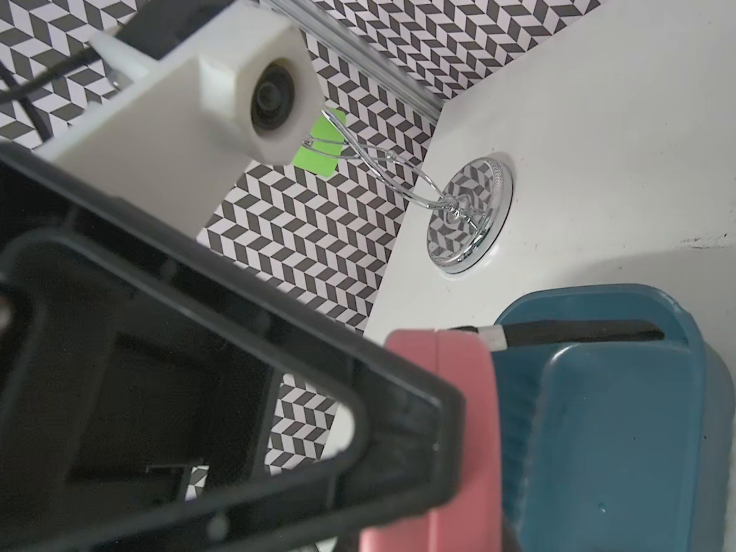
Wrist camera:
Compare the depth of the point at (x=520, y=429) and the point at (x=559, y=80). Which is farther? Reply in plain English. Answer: Between the point at (x=559, y=80) and the point at (x=520, y=429), the one that lies farther from the camera is the point at (x=559, y=80).
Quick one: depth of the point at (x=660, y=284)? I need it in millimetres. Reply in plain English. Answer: From the viewpoint of this photo, the point at (x=660, y=284) is 281 millimeters away.
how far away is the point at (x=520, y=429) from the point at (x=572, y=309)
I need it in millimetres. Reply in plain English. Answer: Between the point at (x=572, y=309) and the point at (x=520, y=429), the distance is 105 millimeters.
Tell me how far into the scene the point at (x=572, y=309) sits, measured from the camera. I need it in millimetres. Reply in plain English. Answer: The point at (x=572, y=309) lies at roughly 284 millimeters from the camera.
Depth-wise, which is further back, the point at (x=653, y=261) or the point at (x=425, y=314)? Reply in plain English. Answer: Of the point at (x=653, y=261) and the point at (x=425, y=314), the one farther from the camera is the point at (x=425, y=314).
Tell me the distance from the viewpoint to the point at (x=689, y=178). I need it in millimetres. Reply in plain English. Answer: The distance from the camera to the point at (x=689, y=178) is 292 millimeters.
